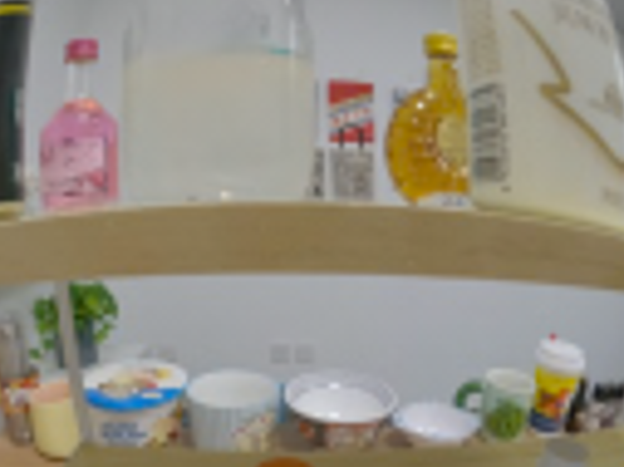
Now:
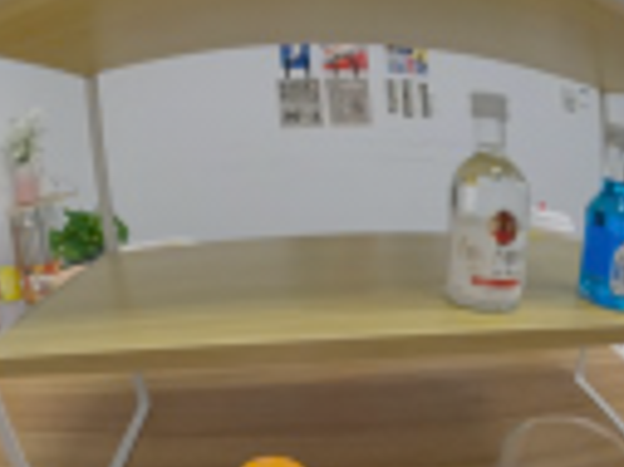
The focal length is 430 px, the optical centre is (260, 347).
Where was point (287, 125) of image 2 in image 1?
hidden
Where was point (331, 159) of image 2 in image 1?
hidden
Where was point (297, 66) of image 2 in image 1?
hidden
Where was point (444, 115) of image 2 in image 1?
hidden
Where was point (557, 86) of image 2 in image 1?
hidden
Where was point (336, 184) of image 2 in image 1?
hidden
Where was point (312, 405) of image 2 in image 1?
out of view
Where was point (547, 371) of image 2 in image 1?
out of view
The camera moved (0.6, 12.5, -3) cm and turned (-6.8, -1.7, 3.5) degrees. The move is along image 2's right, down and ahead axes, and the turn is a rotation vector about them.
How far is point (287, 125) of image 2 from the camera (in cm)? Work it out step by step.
Same point in image 1: hidden, so can't triangulate
Depth by eye ≈ 173.6 cm
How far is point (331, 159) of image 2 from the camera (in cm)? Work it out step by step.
Same point in image 1: hidden, so can't triangulate
Depth by eye ≈ 179.9 cm
